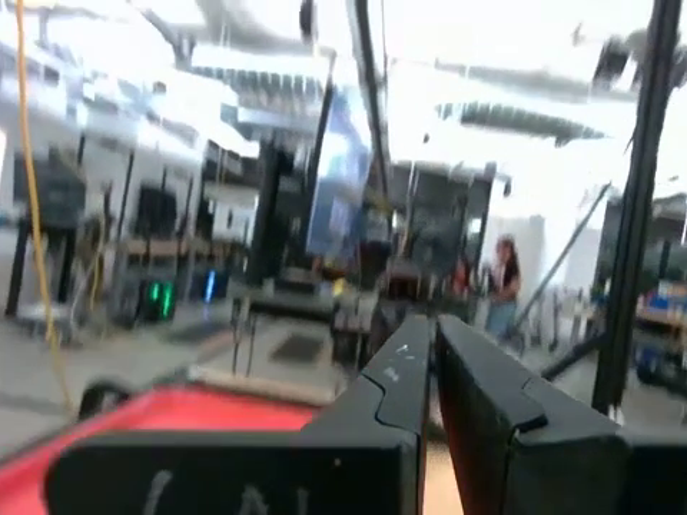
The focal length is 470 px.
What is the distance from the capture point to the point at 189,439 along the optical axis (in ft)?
0.120

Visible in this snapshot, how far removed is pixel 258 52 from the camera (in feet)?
15.804

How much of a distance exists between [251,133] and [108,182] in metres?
1.710

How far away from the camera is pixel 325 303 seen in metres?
1.257

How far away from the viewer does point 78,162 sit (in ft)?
17.595

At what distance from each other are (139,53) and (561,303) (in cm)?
531.8

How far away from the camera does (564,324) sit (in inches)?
190.92

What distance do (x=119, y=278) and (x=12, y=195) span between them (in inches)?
54.47

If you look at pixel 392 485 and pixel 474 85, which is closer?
pixel 392 485

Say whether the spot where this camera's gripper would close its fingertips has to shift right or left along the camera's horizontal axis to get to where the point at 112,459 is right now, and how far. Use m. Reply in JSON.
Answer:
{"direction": "left", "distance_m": 0.038}

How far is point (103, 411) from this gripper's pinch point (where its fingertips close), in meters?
0.682

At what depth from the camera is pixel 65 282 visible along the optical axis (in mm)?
5049

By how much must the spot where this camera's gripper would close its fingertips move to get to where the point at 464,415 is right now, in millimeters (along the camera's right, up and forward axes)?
(1, -7, -30)

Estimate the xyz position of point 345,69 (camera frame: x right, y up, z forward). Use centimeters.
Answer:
(3.3, 193.7, 479.6)

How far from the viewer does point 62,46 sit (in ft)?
17.088

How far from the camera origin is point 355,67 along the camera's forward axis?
468.5 cm

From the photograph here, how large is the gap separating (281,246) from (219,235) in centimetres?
491.1

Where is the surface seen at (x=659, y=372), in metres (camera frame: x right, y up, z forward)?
(0.698, -0.255, 0.957)

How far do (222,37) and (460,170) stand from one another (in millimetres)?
2887

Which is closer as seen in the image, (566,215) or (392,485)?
(392,485)

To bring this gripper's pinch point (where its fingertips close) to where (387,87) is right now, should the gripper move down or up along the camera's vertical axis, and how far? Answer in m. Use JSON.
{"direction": "up", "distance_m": 1.822}

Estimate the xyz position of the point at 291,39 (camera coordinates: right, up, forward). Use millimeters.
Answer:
(-495, 2118, 4564)

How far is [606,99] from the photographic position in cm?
443.8

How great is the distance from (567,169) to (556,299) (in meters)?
1.508

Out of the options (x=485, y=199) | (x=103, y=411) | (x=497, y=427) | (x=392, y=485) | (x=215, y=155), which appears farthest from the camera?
(x=215, y=155)

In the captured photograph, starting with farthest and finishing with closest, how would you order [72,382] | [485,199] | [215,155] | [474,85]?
[215,155] > [485,199] > [474,85] > [72,382]

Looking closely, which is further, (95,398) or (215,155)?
(215,155)
